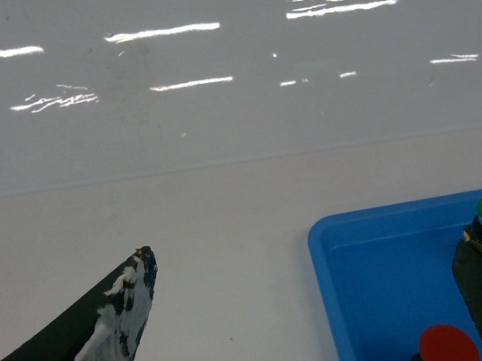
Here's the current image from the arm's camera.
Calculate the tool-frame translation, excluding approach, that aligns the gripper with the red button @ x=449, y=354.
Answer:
The sideways and vertical offset from the gripper's axis to the red button @ x=449, y=354 is 0.105 meters to the right and 0.150 meters down.
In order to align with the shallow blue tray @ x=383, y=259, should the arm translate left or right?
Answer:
right
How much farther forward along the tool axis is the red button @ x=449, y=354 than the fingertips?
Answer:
The red button @ x=449, y=354 is 0.069 meters ahead.
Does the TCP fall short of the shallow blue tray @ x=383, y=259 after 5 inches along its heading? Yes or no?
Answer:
yes
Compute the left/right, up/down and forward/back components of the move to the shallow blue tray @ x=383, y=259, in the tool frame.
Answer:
It's 0.106 meters to the right, 0.202 meters down and 0.212 meters forward in the gripper's frame.
